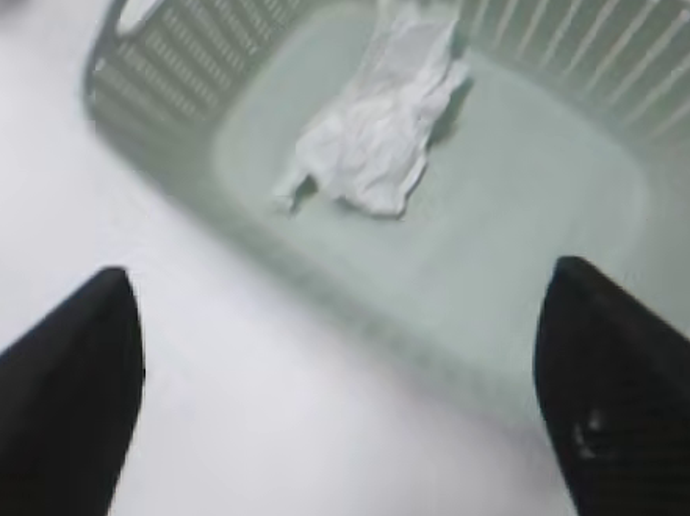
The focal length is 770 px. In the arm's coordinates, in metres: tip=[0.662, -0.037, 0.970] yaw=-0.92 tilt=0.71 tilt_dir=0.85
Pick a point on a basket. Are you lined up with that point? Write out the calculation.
Basket: pixel (157, 118)
Going straight down, the gripper lands at: (407, 353)
Error right in the image ≈ -0.089 m
Error up in the image ≈ 0.085 m
Image right, in the arm's axes = (cos(yaw), sin(yaw)) = (cos(-0.92), sin(-0.92)) = (0.606, -0.796)
Image up, in the arm's axes = (-sin(yaw), cos(yaw)) = (0.796, 0.606)
Move = error right × image right + error up × image up = -0.089 × (0.606, -0.796) + 0.085 × (0.796, 0.606) = (0.014, 0.122) m
New position = tip + move = (0.662, -0.037) + (0.014, 0.122) = (0.676, 0.085) m
Length of the move = √(0.014² + 0.122²) = 0.123 m
Lined up (within 0.02 m)? 0.123 ≥ 0.02, so no
